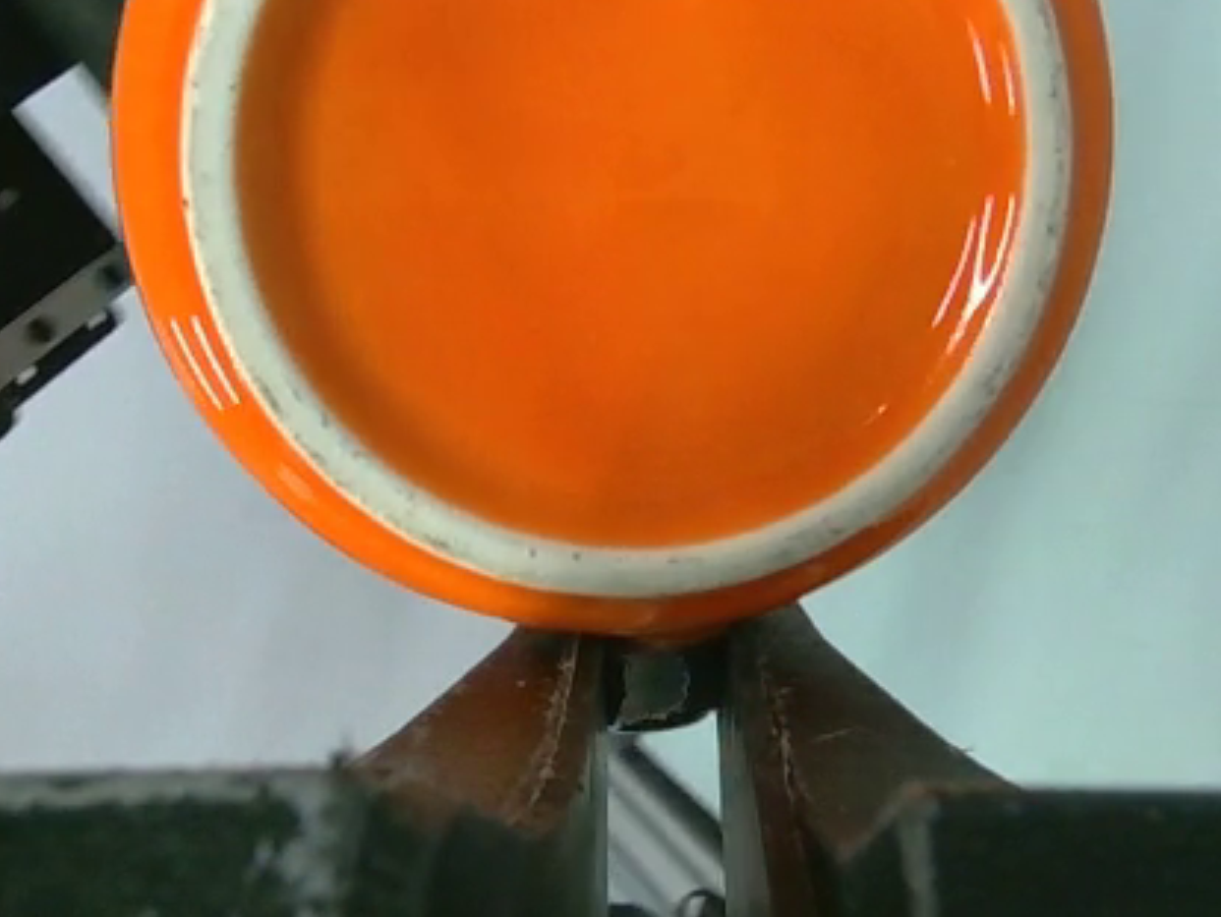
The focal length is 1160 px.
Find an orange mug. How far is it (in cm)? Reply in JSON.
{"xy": [611, 116], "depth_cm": 9.4}
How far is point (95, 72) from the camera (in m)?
0.235
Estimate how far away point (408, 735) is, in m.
0.085
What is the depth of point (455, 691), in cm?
9.4
